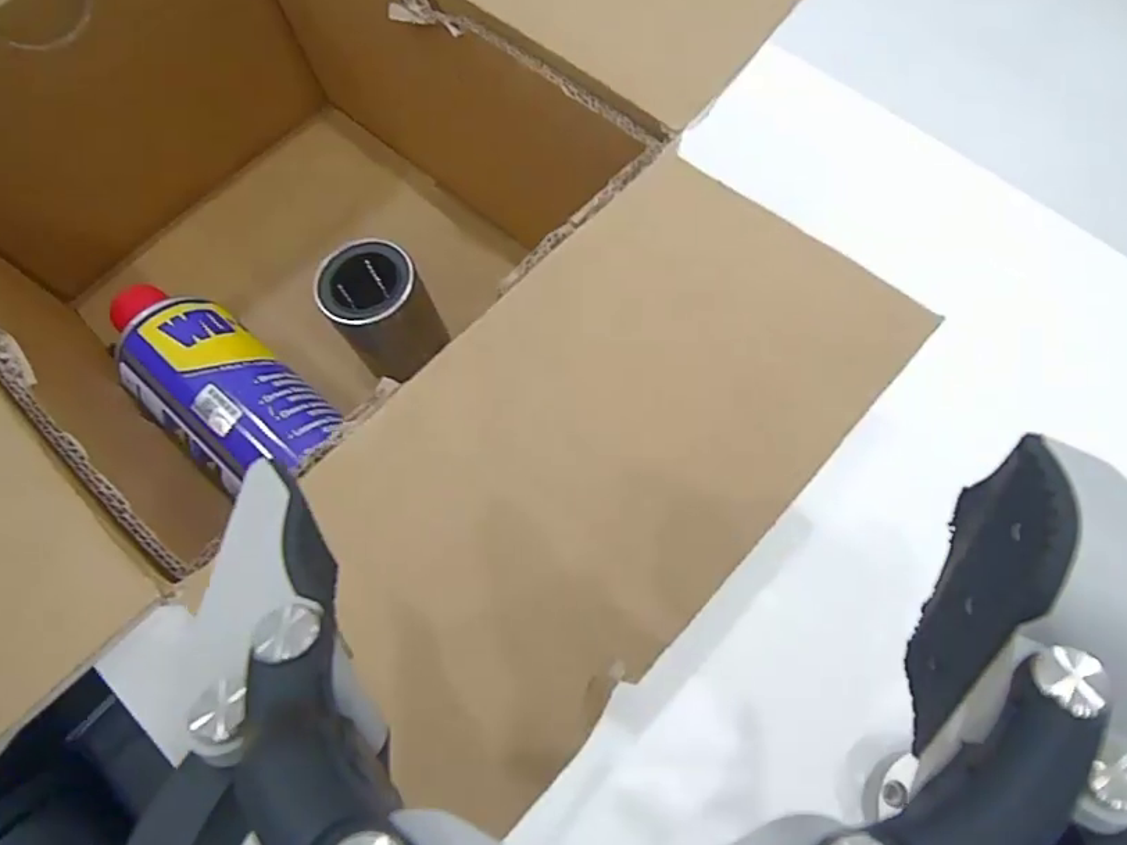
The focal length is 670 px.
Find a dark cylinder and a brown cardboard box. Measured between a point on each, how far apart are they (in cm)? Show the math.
Dark cylinder: pixel (371, 293), depth ≈ 34.8 cm
Brown cardboard box: pixel (446, 13), depth ≈ 29.1 cm
Difference in the image plane ≈ 12.8 cm
Depth difference = 34.8 − 29.1 = 5.7 cm
Total distance = √(difference in the image plane² + depth difference²) = √(12.8² + 5.7²) = 14.0 cm
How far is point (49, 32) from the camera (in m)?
0.313
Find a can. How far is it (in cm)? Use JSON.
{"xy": [199, 375], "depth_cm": 31.9}
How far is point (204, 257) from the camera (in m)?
0.418
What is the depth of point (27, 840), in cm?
59.4
